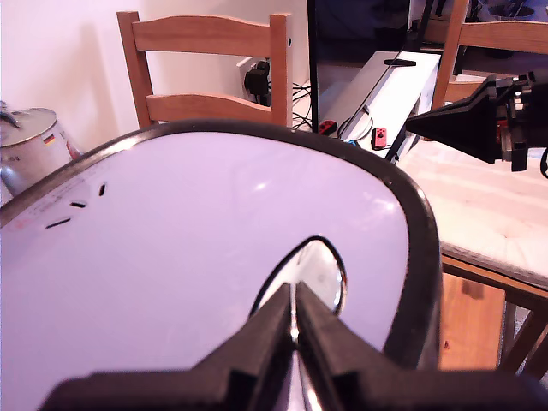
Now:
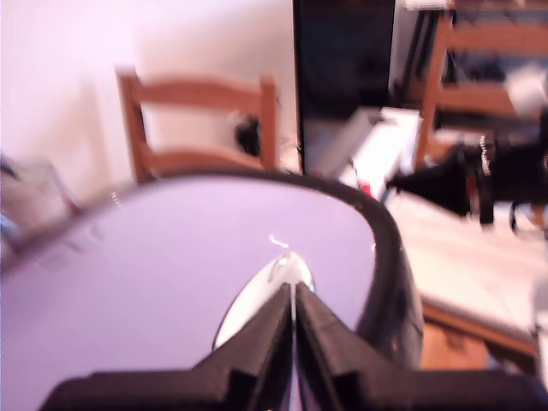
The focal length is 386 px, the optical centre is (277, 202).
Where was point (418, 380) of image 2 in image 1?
on the gripper
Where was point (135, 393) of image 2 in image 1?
on the gripper
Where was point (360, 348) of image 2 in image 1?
on the gripper
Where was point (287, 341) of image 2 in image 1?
on the gripper
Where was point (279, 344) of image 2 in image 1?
on the gripper
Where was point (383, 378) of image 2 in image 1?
on the gripper
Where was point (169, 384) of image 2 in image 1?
on the gripper
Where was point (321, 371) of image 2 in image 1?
on the gripper
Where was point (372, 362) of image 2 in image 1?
on the gripper
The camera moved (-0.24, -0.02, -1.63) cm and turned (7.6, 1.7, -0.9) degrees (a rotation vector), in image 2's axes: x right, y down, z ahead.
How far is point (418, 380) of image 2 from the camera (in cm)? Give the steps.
Match in image 1: it moves with the camera, so can't triangulate
Estimated depth ≈ 5.5 cm
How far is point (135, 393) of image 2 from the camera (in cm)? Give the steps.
Match in image 1: it moves with the camera, so can't triangulate
Estimated depth ≈ 5.4 cm
